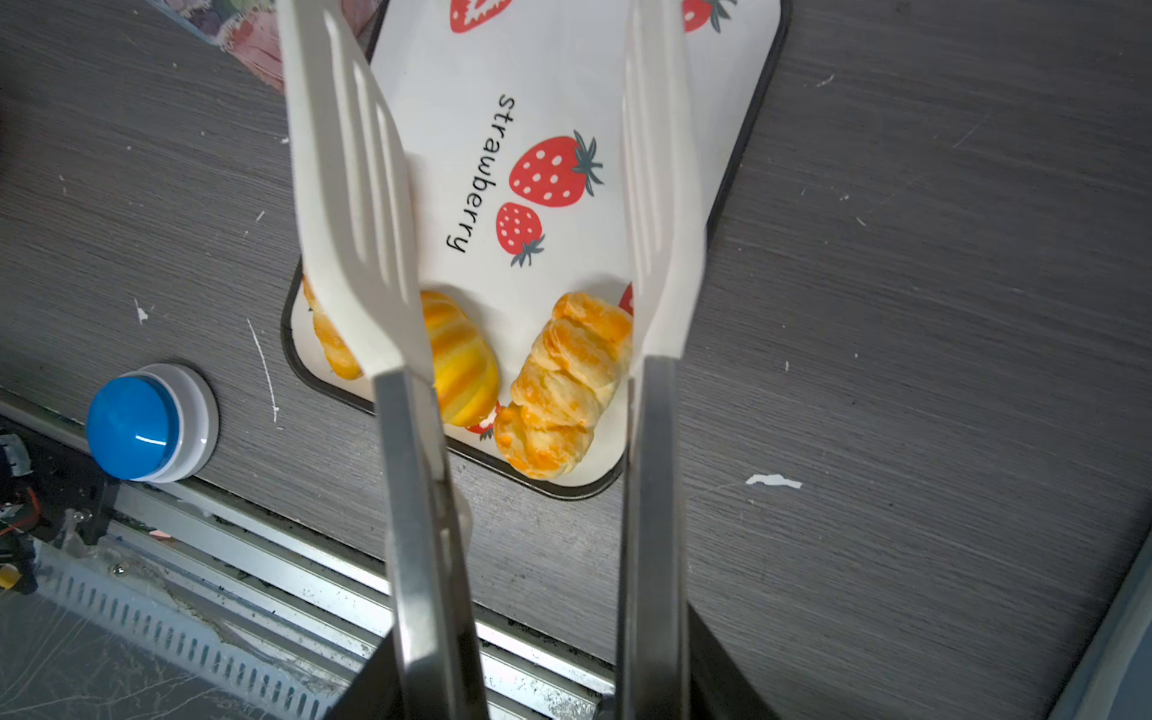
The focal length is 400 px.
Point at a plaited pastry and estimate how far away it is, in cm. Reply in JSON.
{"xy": [578, 361], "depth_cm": 23.4}
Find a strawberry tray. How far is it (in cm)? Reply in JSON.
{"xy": [498, 76], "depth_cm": 28.6}
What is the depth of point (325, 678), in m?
0.305
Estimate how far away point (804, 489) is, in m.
0.265
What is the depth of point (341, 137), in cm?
7.8
